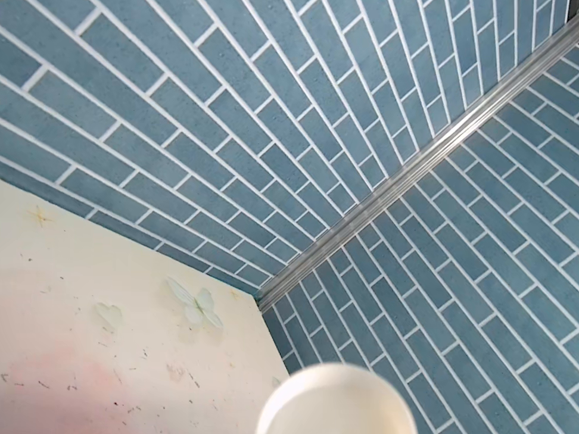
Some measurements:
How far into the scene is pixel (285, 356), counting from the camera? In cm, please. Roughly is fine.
about 83 cm
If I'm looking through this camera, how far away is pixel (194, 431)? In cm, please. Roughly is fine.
about 45 cm
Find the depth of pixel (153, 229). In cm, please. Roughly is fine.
about 66 cm
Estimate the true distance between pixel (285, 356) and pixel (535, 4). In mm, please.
about 780 mm
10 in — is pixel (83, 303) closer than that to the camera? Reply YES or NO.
NO
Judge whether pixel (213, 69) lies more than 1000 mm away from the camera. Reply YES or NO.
NO
